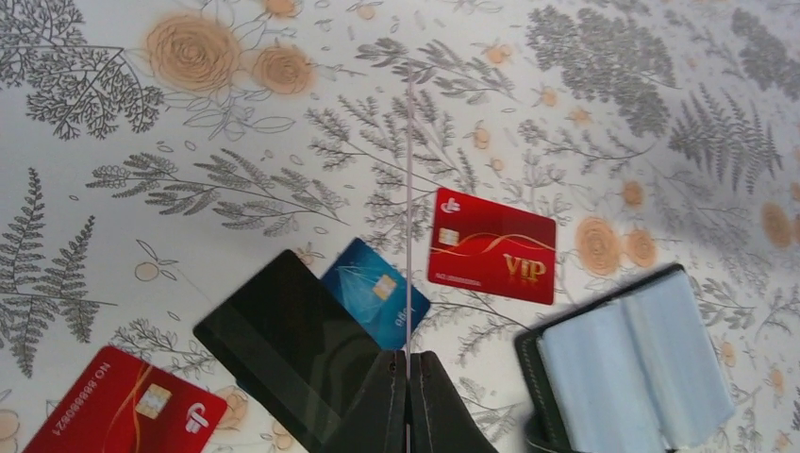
**Question:** If you measured both the red VIP card at x=492, y=241 and the blue card at x=362, y=280, which would turn out narrower?
**Answer:** the blue card

**Question:** Looking at the picture, would you say the red VIP card at x=492, y=241 is left or right of the blue card at x=362, y=280?
**Answer:** right

**Question:** Moving the red VIP card at x=492, y=241 horizontally to reach the black VIP credit card at x=281, y=334: right or left?
**Answer:** left

**Question:** Down or up in the picture: which way must the black VIP credit card at x=281, y=334 go to end up at the red VIP card at x=492, y=241?
**Answer:** up

